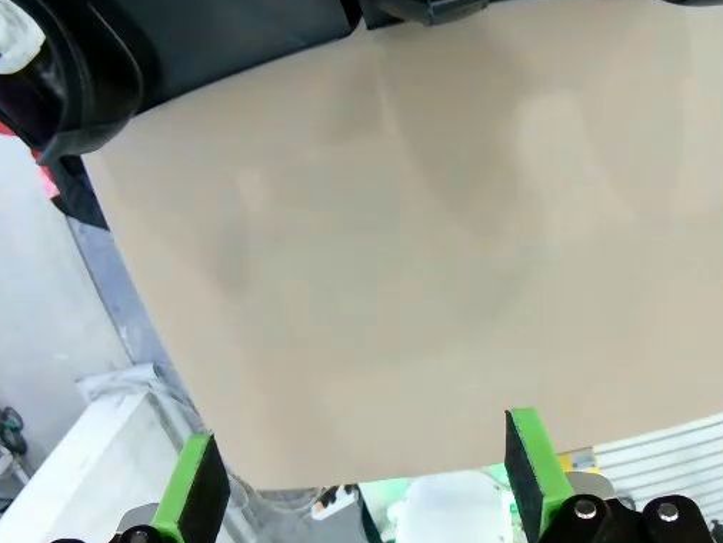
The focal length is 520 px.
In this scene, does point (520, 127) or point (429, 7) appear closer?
point (429, 7)

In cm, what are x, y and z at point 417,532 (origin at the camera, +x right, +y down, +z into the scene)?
(7.0, 31.9, 57.9)

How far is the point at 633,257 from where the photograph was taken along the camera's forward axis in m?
0.36

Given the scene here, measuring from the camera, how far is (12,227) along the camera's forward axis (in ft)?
4.88

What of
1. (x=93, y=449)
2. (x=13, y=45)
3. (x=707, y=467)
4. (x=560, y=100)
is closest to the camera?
(x=13, y=45)

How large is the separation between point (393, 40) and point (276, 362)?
0.909 feet

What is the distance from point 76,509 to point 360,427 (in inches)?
47.26

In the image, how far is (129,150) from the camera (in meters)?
0.38

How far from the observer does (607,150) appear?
1.091ft

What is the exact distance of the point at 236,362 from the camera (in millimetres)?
446

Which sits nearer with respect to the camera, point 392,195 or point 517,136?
point 517,136

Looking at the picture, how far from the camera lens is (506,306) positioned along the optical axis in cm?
39.2

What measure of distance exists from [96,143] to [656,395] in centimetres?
47.4

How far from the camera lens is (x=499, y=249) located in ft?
1.23

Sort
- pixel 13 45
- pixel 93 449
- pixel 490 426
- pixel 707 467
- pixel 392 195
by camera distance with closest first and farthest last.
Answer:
1. pixel 13 45
2. pixel 392 195
3. pixel 490 426
4. pixel 707 467
5. pixel 93 449

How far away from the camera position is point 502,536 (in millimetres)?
563

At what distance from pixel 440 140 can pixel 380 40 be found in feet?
0.26

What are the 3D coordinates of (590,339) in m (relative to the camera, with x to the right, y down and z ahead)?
(0.188, 0.055, 0.395)

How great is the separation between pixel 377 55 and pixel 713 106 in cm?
24.8

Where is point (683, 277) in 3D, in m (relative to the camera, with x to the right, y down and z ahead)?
(0.258, 0.003, 0.361)

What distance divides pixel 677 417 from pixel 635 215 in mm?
216

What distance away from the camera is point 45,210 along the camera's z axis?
4.726 feet

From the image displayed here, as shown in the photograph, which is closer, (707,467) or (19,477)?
(707,467)
